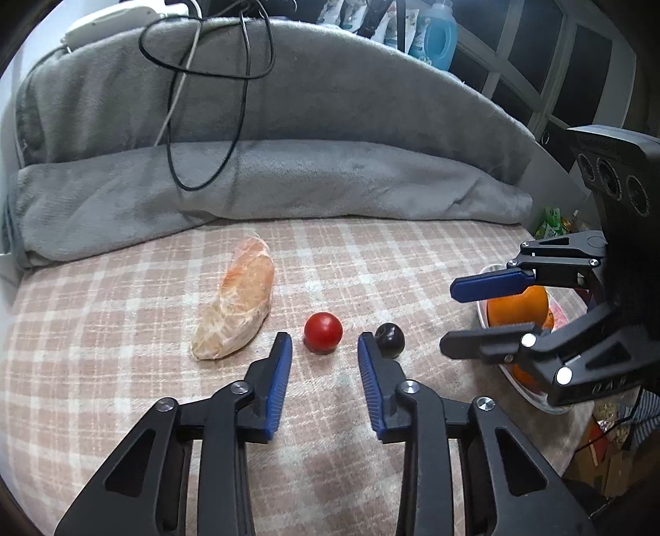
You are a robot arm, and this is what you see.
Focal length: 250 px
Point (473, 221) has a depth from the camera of 36.3cm.
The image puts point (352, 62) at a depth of 18.9cm.
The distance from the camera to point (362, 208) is 27.1cm.
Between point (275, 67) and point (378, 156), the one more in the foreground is point (275, 67).
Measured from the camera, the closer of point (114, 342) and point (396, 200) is point (114, 342).
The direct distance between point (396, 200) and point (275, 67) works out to 20.0cm.
